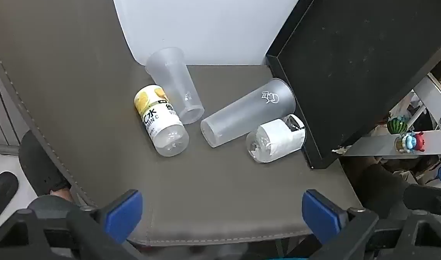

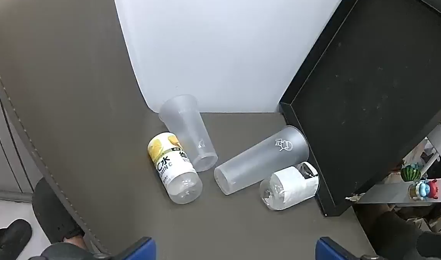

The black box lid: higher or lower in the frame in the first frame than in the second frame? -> Higher
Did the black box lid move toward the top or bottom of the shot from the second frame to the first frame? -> Top
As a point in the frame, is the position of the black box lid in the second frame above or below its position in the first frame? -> Below
